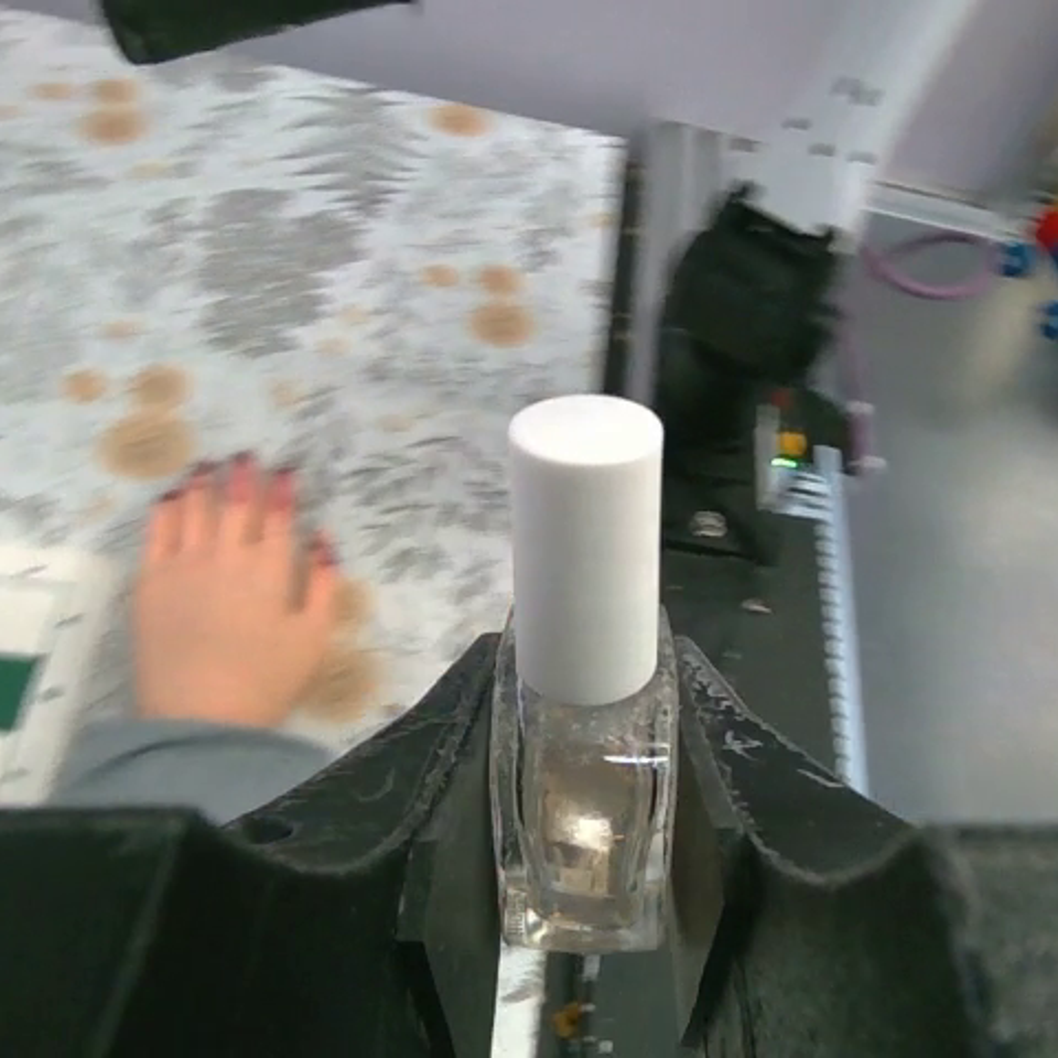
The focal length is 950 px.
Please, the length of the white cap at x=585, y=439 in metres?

Approximately 0.033 m.

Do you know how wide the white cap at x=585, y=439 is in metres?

About 0.015 m across.

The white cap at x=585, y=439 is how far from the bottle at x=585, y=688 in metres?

They're about 0.028 m apart.

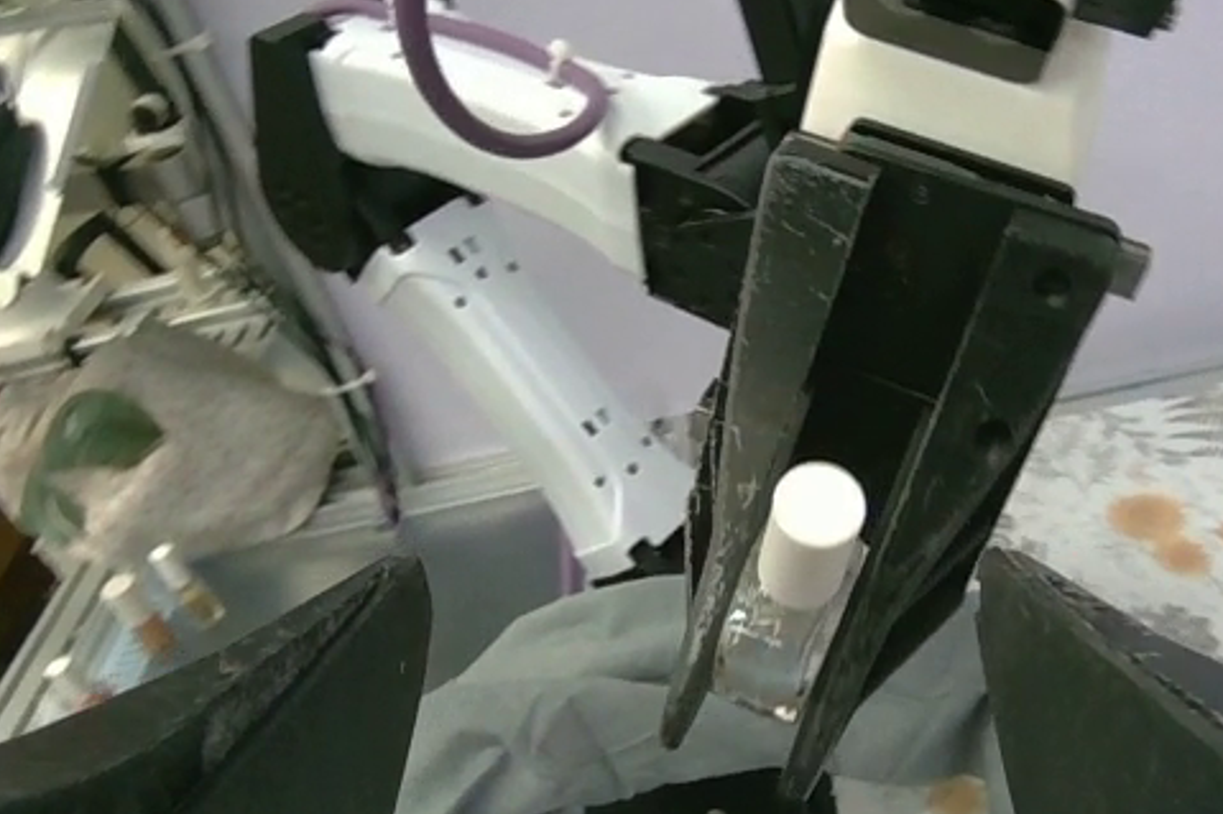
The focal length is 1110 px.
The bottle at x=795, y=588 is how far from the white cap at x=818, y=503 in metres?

They're about 0.019 m apart.

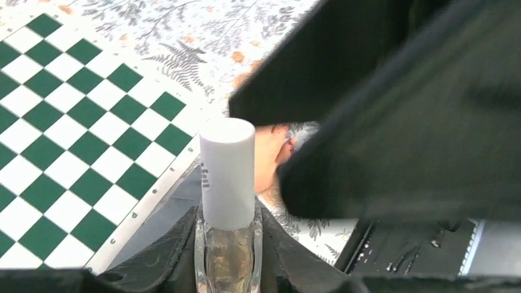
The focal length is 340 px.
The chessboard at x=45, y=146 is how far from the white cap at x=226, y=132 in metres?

They're about 0.394 m apart.

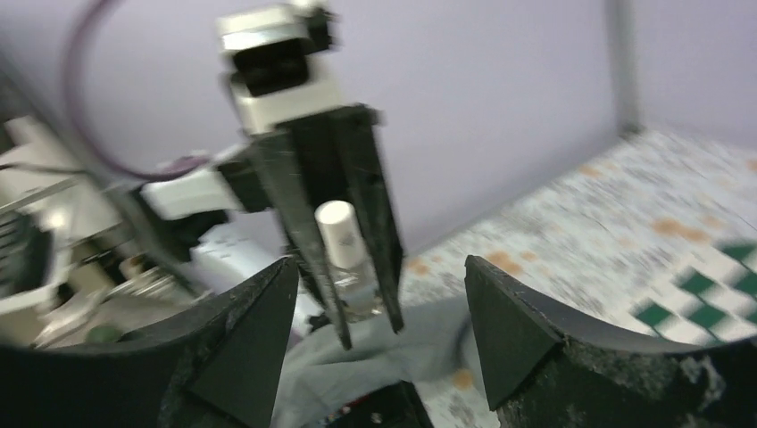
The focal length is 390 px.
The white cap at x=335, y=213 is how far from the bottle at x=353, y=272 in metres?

They're about 0.034 m apart.

